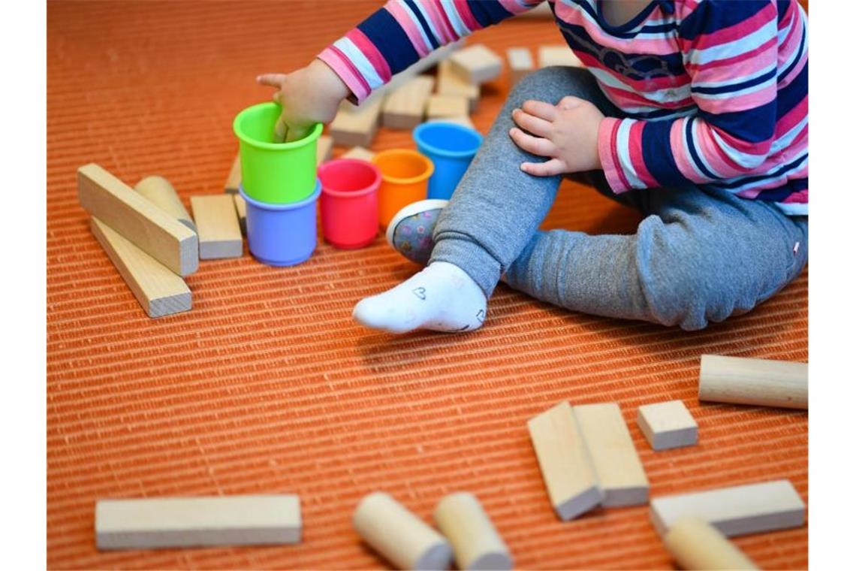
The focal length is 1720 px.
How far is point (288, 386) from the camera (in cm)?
132.7
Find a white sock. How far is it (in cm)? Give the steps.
Pixel: (427, 303)
Edge pixels: (354, 313), (483, 294)
Size in the image = √((483 − 354)² + (313 − 294)²) = 130 px
Physical size ≈ 10.2 cm
Distance from the camera = focal length × physical size ÷ size in the image = 1720 × 10.2 ÷ 130 = 135.0 cm
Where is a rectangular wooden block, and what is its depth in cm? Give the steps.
Pixel: (197, 521)
Edge pixels: (95, 525), (299, 518)
Size in the image = √((299 − 95)² + (525 − 518)²) = 204 px
Physical size ≈ 14.1 cm
Distance from the camera = focal length × physical size ÷ size in the image = 1720 × 14.1 ÷ 204 = 118.9 cm
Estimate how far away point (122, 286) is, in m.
1.423
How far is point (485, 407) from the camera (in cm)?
131.6
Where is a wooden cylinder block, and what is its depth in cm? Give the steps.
Pixel: (753, 382)
Edge pixels: (698, 376), (807, 387)
Size in the image = √((807 − 698)² + (387 − 376)²) = 110 px
Physical size ≈ 8.3 cm
Distance from the camera = focal length × physical size ÷ size in the image = 1720 × 8.3 ÷ 110 = 129.8 cm
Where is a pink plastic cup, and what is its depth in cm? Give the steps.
Pixel: (349, 202)
Edge pixels: (348, 158), (350, 249)
Size in the image = √((350 − 348)² + (249 − 158)²) = 91 px
Physical size ≈ 7.7 cm
Distance from the camera = focal length × physical size ÷ size in the image = 1720 × 7.7 ÷ 91 = 145.5 cm
